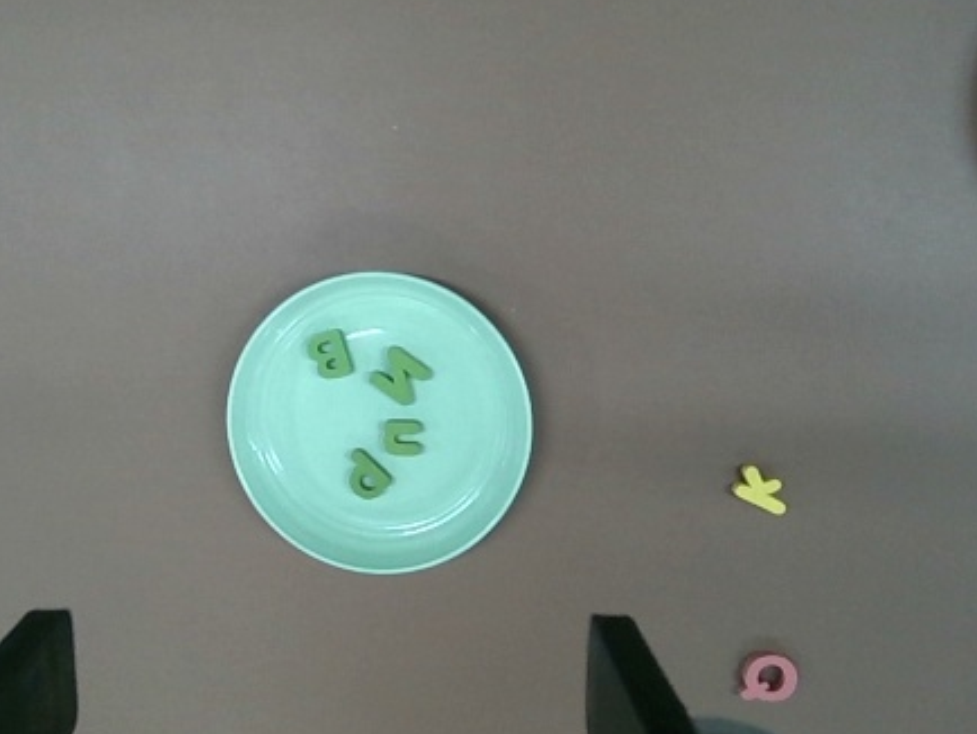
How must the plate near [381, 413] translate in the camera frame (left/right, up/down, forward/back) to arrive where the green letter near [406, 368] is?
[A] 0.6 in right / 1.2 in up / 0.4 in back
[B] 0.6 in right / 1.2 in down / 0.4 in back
A
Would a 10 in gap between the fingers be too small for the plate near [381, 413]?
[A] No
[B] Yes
A
